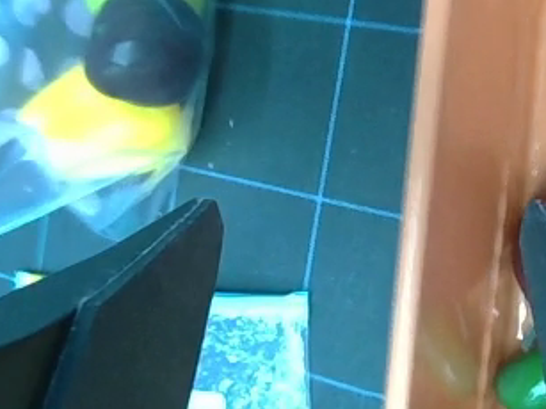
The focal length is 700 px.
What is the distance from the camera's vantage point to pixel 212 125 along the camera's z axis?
0.46 meters

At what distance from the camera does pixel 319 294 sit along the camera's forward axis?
432mm

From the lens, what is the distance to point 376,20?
0.40m

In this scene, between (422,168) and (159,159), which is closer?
(422,168)

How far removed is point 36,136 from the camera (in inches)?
16.04

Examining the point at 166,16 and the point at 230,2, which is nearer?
the point at 166,16

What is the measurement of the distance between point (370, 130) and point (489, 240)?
0.12m

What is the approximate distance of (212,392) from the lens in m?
0.47

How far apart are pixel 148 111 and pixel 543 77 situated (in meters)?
0.22

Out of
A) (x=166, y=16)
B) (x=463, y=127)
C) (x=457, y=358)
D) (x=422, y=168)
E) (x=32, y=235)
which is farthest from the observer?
(x=32, y=235)

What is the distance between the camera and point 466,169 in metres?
0.27

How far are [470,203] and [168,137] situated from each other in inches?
8.14

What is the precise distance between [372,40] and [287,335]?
188 millimetres

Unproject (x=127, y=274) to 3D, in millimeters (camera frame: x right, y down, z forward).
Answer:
(-20, 10, 103)

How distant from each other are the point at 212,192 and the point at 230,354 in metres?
0.10

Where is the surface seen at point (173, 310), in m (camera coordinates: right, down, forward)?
(-0.016, 0.017, 0.121)

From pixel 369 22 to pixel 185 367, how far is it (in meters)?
0.31

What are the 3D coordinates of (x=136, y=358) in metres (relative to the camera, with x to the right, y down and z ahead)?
(-0.019, 0.021, 0.105)

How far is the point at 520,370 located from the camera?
324 mm

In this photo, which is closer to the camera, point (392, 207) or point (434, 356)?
point (434, 356)

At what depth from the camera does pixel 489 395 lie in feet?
1.10

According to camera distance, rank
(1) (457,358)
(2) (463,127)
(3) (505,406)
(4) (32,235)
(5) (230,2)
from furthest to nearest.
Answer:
(4) (32,235) → (5) (230,2) → (3) (505,406) → (1) (457,358) → (2) (463,127)

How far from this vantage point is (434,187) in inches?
9.32
